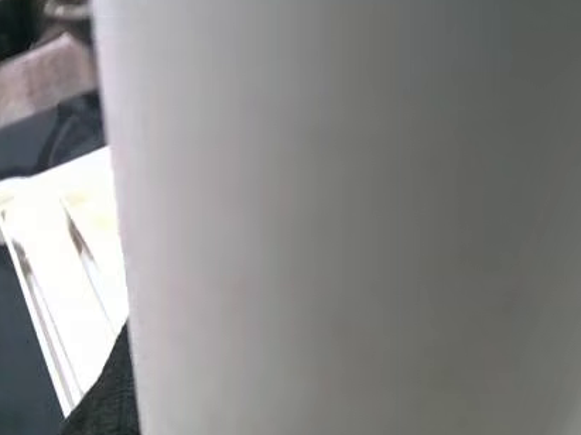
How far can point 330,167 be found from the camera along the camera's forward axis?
0.196 ft

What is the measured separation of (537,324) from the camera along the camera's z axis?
0.062 metres

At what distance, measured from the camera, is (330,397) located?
66 mm

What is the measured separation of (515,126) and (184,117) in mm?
36

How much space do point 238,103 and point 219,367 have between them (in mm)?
32

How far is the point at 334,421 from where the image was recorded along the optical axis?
0.220ft

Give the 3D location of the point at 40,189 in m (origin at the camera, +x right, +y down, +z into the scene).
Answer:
(-0.200, -0.022, 0.449)

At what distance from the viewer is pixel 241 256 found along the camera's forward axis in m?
0.068

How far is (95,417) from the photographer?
7.0 centimetres

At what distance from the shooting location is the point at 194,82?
0.214 ft

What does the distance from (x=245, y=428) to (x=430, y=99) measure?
44 mm

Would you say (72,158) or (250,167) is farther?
(72,158)

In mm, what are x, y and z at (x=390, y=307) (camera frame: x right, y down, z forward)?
(10, 9, 61)

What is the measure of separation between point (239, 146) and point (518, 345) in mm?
36

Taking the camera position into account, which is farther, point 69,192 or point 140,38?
point 69,192

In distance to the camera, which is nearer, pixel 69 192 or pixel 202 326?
pixel 202 326

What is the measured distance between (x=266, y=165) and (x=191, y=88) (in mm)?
14

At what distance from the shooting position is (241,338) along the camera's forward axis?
7.0 centimetres

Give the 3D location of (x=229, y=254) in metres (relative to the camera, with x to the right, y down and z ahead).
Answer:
(-0.007, 0.005, 0.069)

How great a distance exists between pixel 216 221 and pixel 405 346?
1.01 inches

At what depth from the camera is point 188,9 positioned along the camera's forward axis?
6.3 centimetres
